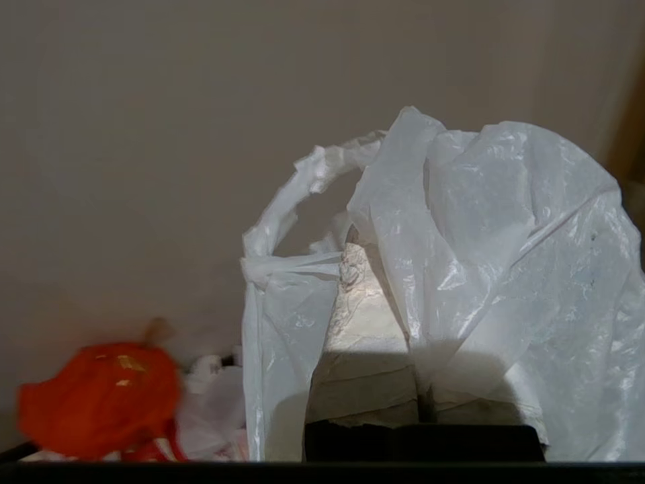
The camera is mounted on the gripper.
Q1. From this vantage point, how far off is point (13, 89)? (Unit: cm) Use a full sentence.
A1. The distance between the lens and point (13, 89) is 59 cm.

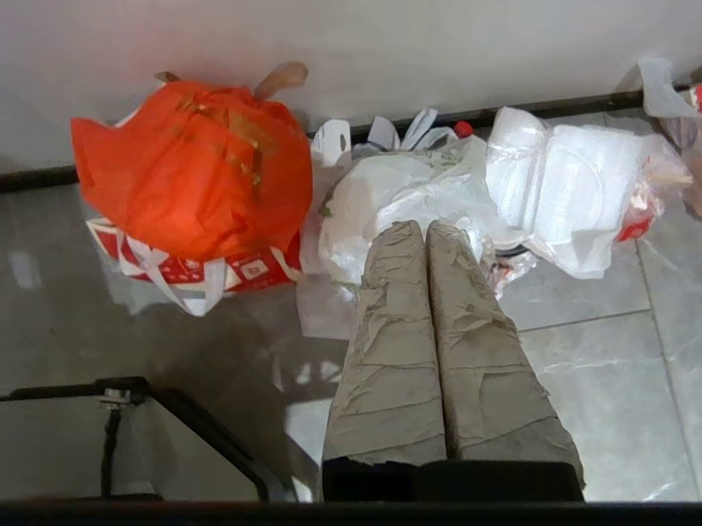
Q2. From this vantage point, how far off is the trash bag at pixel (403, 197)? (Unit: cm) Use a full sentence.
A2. The distance between the lens and the trash bag at pixel (403, 197) is 46 cm.

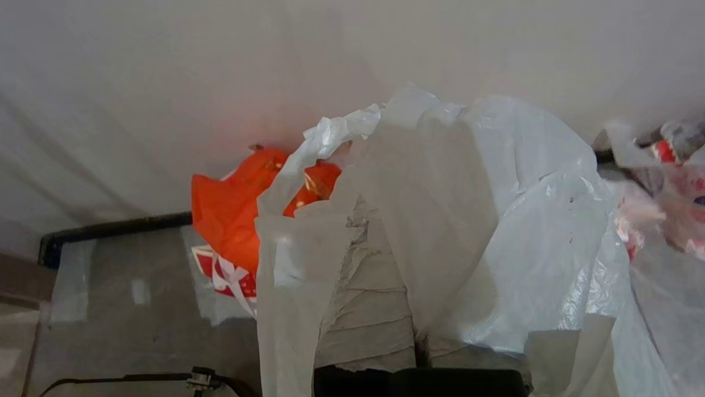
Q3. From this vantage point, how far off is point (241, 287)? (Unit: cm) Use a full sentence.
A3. The distance between the lens and point (241, 287) is 63 cm.

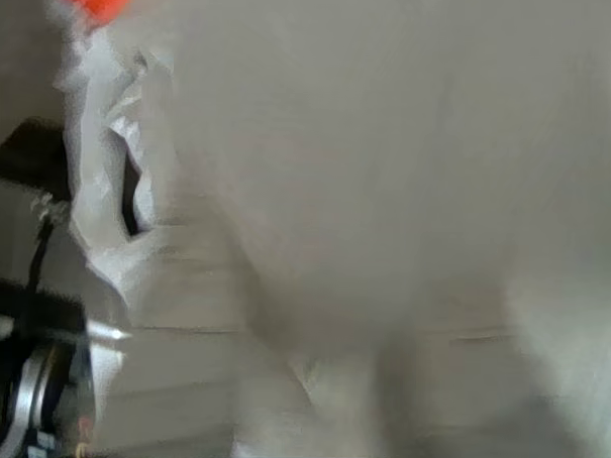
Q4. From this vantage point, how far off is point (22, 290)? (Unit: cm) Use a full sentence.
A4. The distance between the lens and point (22, 290) is 61 cm.

